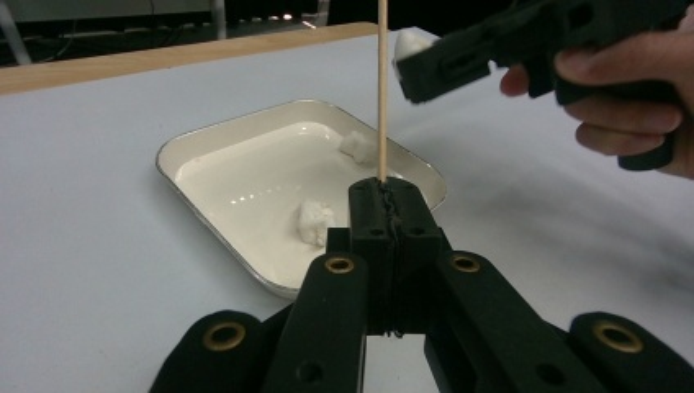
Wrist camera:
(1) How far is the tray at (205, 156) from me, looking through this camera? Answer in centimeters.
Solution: 25.2
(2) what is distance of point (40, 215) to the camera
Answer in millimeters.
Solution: 196
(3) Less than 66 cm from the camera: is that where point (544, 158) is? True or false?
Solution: True
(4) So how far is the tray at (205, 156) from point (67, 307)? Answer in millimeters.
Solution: 123
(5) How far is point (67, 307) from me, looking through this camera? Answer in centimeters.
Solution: 16.1
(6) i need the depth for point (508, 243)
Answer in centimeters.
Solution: 23.8
